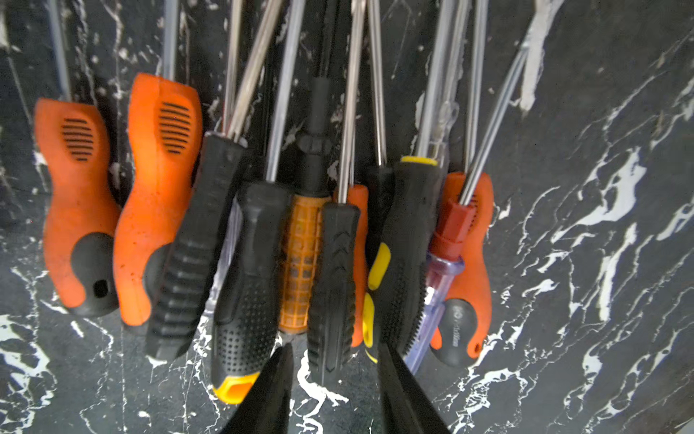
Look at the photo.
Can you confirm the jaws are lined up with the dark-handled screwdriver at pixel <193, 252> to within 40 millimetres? Nope.
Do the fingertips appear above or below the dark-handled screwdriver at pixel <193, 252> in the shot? Below.
